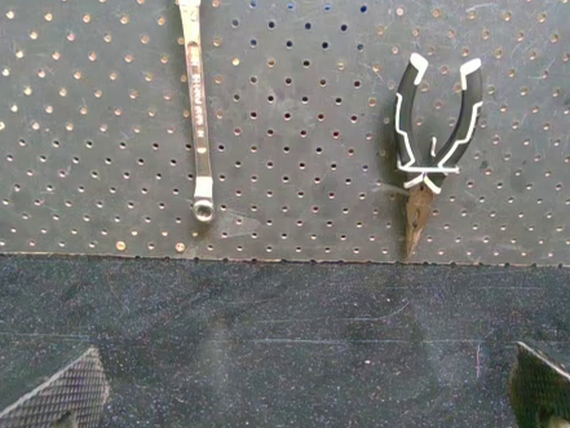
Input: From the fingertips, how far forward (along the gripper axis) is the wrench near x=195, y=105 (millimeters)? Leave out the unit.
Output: 238
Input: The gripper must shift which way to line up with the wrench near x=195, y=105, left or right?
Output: left
